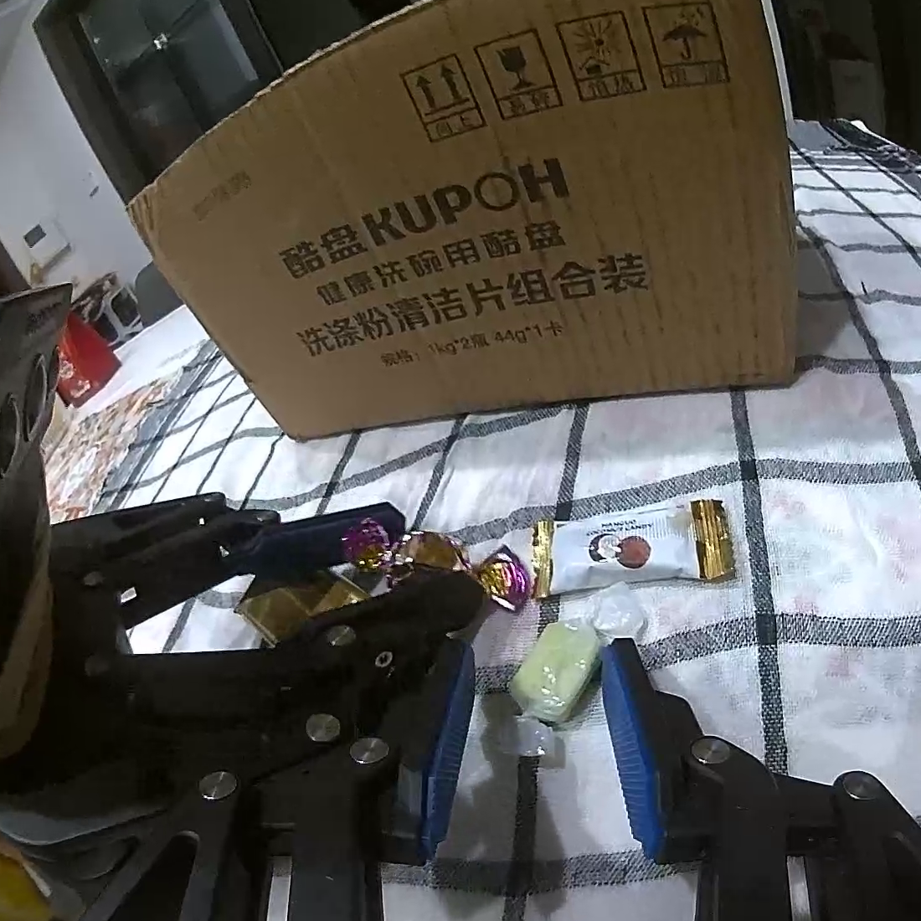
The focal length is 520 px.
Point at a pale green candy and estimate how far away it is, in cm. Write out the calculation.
Location: (555, 671)
Opposite edges: (531, 714), (582, 624)
Span in the image = sqrt((582 - 531)^2 + (714 - 624)^2) = 103 px
Actual span ≈ 2.6 cm
Depth = focal length * actual span / span in the image = 520 * 2.6 / 103 = 13.1 cm
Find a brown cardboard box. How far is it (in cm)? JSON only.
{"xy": [527, 188], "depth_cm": 12.3}
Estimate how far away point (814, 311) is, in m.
0.188
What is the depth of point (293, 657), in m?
0.100
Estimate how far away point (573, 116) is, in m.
0.103
